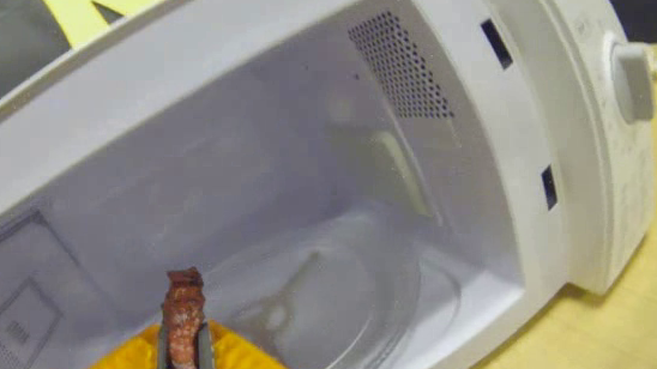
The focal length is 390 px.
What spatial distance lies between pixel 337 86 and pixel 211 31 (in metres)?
0.14

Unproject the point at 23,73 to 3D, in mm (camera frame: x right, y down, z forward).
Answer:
(-403, -181, 383)

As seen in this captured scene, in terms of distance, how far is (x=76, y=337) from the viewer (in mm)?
270

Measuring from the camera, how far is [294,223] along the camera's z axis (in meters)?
0.42

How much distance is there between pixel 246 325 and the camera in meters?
0.28

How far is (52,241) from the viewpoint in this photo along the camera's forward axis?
29.3cm

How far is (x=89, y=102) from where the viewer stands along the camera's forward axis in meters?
0.10

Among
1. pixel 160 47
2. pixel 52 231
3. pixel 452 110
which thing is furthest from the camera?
pixel 52 231

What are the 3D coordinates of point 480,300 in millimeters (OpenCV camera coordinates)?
(97, 74, 208)

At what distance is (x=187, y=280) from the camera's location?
0.15 meters

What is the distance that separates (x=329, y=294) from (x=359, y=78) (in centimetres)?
17.9

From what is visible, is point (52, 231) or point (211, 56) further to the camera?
point (52, 231)

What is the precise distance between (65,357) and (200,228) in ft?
0.66

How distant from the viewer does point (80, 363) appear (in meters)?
0.24

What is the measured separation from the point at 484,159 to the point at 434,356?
115 millimetres

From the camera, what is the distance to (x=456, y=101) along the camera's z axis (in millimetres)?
157

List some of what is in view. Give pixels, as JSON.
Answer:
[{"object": "microwave oven", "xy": [237, 131]}, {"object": "control dial", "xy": [632, 80]}, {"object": "glass turntable", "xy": [356, 298]}]

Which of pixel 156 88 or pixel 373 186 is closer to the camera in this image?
pixel 156 88
